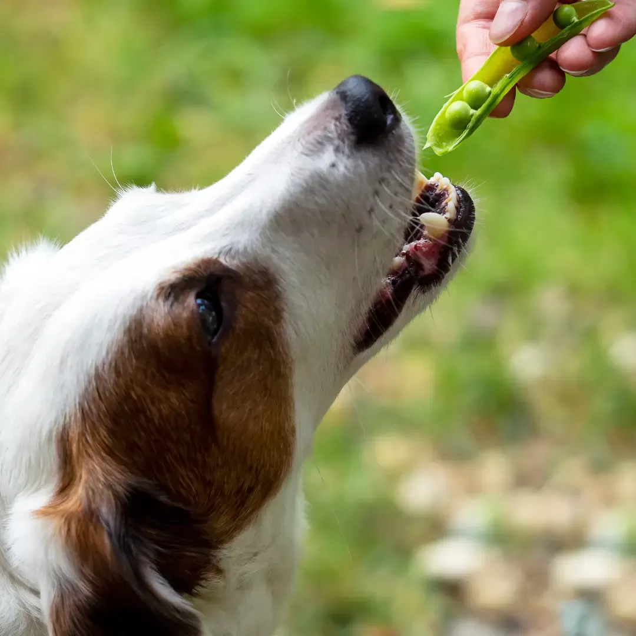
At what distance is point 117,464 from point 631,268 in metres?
2.62

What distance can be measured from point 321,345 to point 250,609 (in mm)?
632

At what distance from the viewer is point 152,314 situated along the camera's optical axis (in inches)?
64.1

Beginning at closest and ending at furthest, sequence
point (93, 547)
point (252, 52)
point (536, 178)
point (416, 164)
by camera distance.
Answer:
point (93, 547) → point (416, 164) → point (536, 178) → point (252, 52)

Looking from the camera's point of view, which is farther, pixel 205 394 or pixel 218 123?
pixel 218 123

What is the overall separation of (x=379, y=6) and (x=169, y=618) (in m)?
3.92

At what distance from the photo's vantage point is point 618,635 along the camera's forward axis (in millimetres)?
2588

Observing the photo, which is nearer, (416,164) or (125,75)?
(416,164)

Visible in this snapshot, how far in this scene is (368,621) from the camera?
8.83 ft

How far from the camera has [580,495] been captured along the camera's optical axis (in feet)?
9.68

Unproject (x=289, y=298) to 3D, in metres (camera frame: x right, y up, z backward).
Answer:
(-0.06, 0.04, -1.76)

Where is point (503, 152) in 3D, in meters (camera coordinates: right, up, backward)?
(0.90, 0.80, -3.97)

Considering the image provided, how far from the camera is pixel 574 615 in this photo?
263 centimetres

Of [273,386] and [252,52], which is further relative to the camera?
[252,52]

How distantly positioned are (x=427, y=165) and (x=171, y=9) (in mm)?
2305

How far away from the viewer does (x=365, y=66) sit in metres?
4.35

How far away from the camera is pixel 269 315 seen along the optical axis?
1739 millimetres

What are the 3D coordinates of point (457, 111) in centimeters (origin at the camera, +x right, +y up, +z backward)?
(33, 49, -196)

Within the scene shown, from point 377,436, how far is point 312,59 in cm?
236

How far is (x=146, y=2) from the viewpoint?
200 inches

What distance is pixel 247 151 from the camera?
4.19m

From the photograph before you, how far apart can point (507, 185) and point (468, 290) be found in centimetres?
66

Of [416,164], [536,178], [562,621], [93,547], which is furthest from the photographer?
[536,178]
